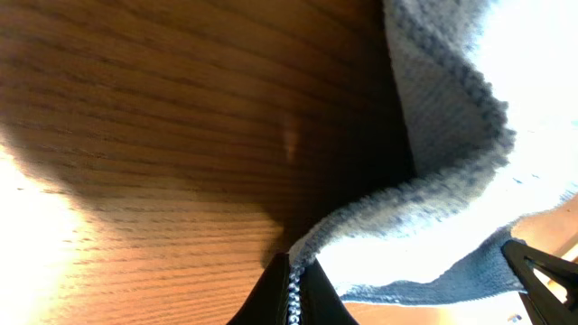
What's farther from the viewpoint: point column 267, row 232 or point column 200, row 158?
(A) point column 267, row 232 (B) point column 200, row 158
A
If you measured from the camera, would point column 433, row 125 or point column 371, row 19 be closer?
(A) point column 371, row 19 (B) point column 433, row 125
A
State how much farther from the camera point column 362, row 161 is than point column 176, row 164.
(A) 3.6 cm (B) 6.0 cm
A
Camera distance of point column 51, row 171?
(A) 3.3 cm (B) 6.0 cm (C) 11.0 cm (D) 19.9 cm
B
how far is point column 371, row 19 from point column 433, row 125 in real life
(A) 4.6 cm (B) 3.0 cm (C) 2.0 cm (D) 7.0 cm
A
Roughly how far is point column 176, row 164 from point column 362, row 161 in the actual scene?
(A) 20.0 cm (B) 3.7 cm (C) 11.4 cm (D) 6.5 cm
D
